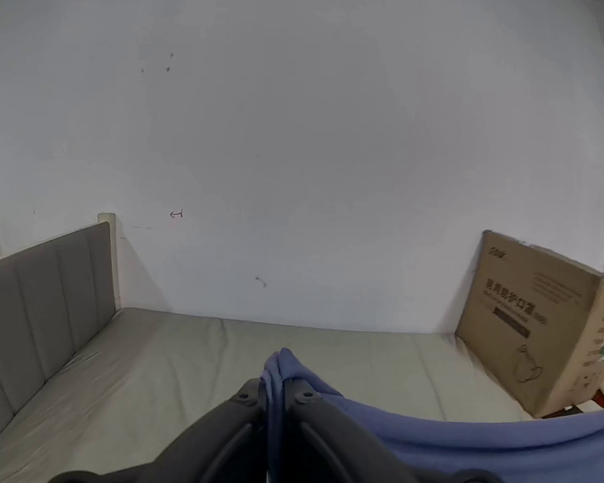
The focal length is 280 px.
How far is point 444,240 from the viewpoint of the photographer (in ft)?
3.553

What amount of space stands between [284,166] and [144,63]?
2.242 feet

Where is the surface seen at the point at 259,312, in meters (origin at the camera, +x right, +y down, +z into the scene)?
(-0.163, 0.278, 1.063)

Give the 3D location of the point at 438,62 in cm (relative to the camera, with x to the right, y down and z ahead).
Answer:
(57.1, -73.6, 91.7)

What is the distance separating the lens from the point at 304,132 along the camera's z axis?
0.942 metres

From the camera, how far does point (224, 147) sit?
923 millimetres

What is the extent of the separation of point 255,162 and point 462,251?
92.9cm

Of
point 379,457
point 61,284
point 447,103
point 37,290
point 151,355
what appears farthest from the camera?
point 447,103

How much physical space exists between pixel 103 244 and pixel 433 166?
1268 millimetres

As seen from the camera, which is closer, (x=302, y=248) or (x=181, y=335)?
(x=181, y=335)

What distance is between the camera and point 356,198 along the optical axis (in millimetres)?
1010

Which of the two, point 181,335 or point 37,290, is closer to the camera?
point 37,290

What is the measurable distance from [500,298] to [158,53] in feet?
5.320

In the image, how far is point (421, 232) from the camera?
106.4 cm

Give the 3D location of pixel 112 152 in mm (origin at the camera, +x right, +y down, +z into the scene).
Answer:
(-705, -356, 867)

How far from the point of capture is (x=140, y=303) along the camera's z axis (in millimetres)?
1003

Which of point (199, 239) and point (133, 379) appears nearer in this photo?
point (133, 379)

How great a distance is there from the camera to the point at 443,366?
89.1cm

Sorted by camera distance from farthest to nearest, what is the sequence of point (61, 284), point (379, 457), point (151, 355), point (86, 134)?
point (86, 134) > point (151, 355) > point (61, 284) > point (379, 457)

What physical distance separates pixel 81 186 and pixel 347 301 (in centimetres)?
117.9

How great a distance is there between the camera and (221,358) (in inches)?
30.80

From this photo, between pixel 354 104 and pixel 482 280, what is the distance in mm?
897

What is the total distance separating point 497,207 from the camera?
107.5 centimetres
